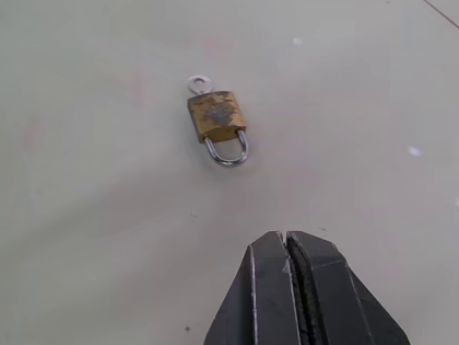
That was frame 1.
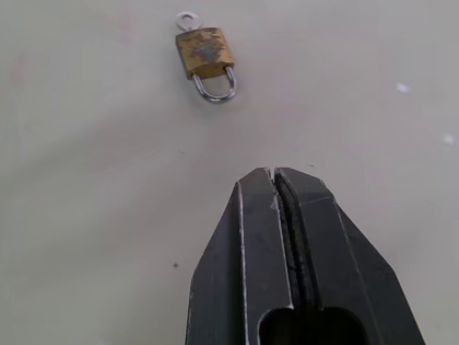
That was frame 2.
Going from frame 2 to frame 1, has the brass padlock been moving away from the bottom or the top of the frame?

the top

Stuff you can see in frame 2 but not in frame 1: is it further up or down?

down

